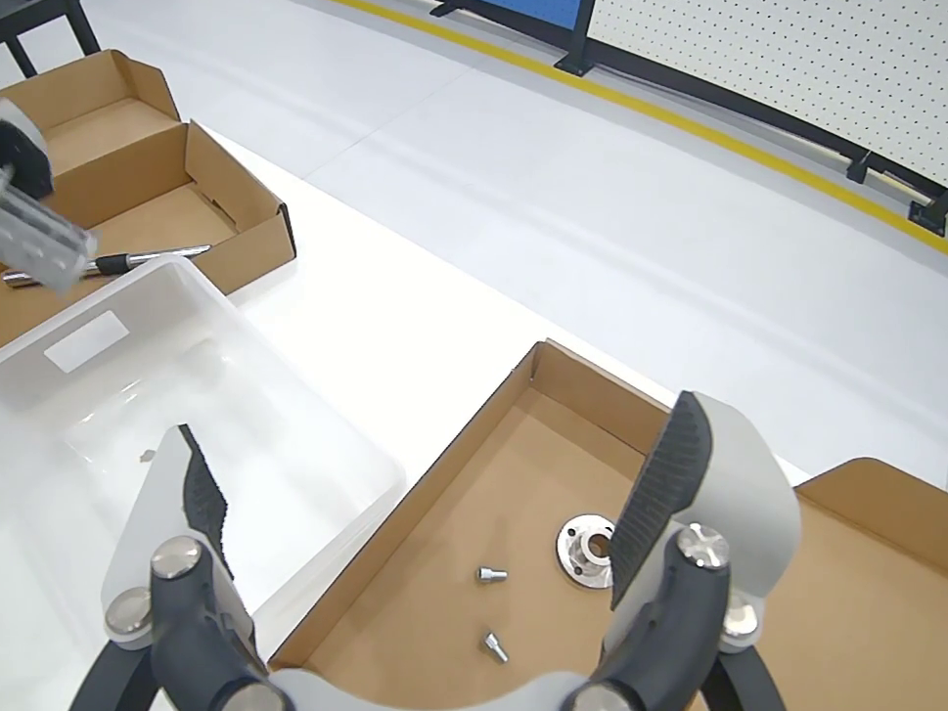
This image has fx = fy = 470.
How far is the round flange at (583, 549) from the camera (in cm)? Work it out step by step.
Actual size: about 5.2 cm
Edge pixels: (582, 587), (585, 514)
Size in pixels = sqrt((585 - 582)^2 + (587 - 514)^2) = 73 px
Distance = focal length * actual size / size in pixels = 470 * 5.2 / 73 = 33.5 cm
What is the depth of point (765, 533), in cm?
8.1
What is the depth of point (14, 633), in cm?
31.5
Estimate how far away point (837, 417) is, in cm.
95.9
